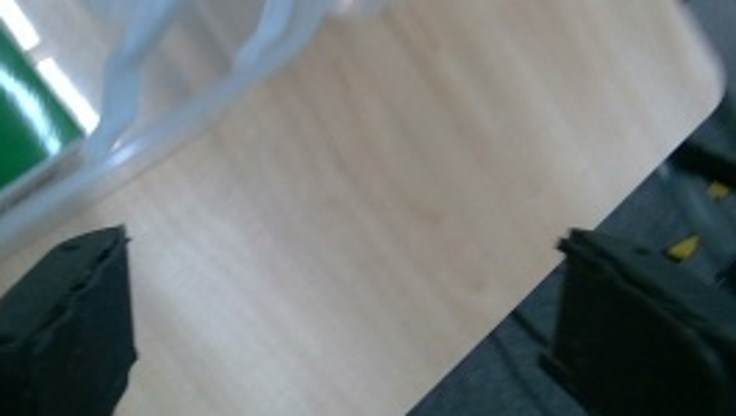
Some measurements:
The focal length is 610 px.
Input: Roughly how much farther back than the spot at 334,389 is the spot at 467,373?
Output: About 0.712 meters
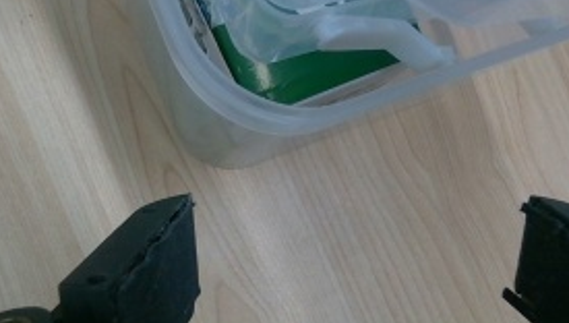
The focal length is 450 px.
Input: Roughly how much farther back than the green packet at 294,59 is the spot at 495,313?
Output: About 0.097 meters
